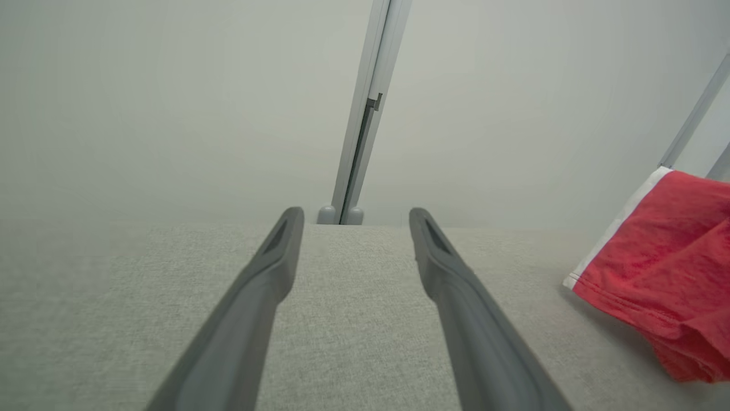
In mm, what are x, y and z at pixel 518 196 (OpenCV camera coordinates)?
(463, 0, 832)

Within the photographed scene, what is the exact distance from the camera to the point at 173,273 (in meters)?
0.231

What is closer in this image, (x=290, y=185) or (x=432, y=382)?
(x=432, y=382)

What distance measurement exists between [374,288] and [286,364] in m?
0.101

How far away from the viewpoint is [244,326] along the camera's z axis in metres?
0.063

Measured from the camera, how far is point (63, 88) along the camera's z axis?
41.1 centimetres

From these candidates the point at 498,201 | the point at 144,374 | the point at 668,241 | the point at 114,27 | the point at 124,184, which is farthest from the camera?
the point at 498,201

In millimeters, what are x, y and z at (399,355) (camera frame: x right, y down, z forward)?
(25, 113, 196)

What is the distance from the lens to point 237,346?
0.194ft

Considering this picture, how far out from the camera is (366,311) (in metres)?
0.228

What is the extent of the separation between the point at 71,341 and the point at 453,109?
674 millimetres

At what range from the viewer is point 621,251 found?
0.889 ft

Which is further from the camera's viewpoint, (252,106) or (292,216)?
(252,106)

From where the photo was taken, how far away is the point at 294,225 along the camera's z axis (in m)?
0.093

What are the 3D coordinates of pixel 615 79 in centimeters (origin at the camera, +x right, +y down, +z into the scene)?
(68.7, -31.8, 73.1)

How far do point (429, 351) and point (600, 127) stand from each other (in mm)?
938

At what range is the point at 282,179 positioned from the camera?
0.588 meters

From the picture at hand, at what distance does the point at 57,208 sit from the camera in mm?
480

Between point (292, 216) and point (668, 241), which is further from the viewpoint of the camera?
point (668, 241)

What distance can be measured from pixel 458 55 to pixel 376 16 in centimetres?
19.3

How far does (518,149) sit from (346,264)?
66.4 cm

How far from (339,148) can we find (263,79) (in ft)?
0.635

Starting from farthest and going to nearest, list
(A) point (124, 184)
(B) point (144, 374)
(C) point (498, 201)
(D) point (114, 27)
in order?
(C) point (498, 201), (A) point (124, 184), (D) point (114, 27), (B) point (144, 374)
